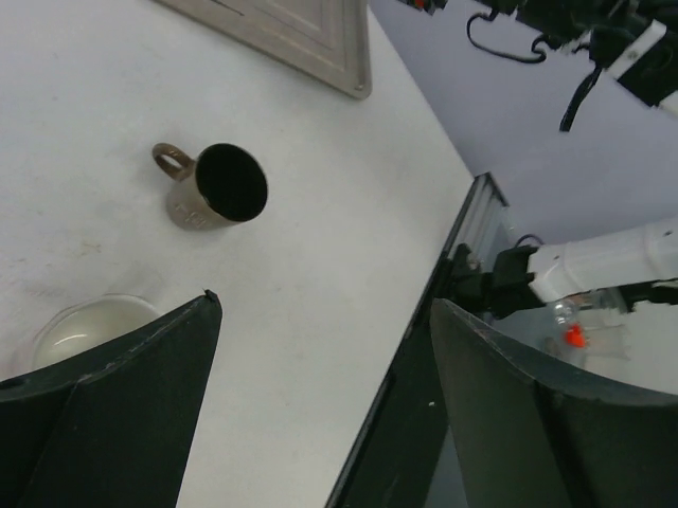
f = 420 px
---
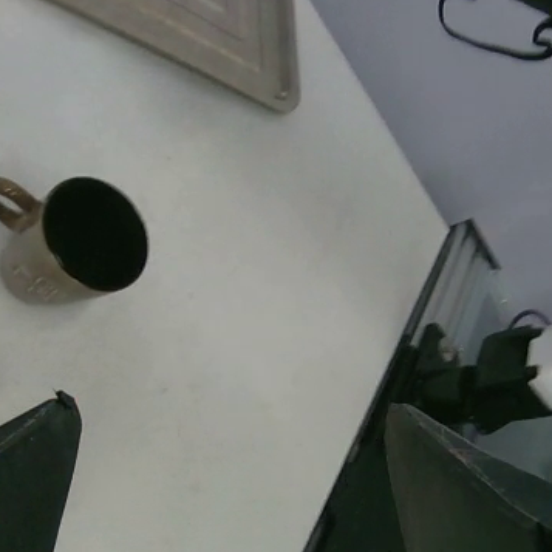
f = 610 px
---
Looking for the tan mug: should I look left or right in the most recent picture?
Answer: left
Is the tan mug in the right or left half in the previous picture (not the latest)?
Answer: left
